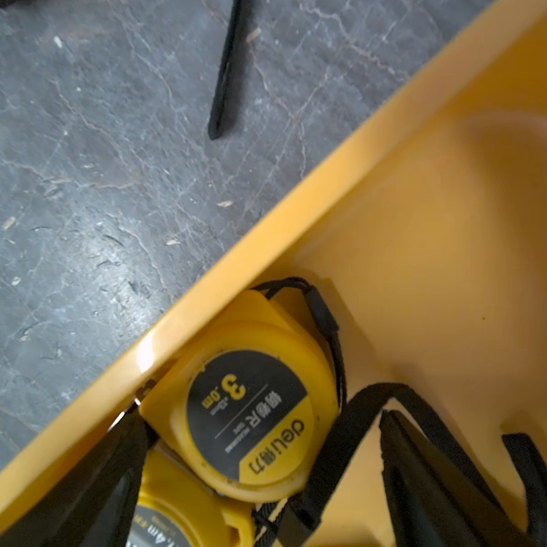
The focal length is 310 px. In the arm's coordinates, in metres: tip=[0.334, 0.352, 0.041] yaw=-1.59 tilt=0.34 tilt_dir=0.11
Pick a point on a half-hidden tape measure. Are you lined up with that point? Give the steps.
Half-hidden tape measure: at (243, 405)
Where the gripper would land: (261, 440)
Offset right in the picture ≈ -0.006 m
Offset up in the picture ≈ 0.010 m
Picture right, in the arm's axes = (cos(yaw), sin(yaw)) = (cos(-1.59), sin(-1.59)) = (-0.019, -1.000)
Picture up, in the arm's axes = (-sin(yaw), cos(yaw)) = (1.000, -0.019)
Move = offset right · picture right + offset up · picture up = -0.006 · (-0.019, -1.000) + 0.010 · (1.000, -0.019) = (0.010, 0.006) m
Goal = tip + move = (0.334, 0.352) + (0.010, 0.006) = (0.344, 0.358) m
Length of the move = √(0.010² + 0.006²) = 0.012 m
Lined up (within 0.02 m)? 0.012 < 0.02, so yes
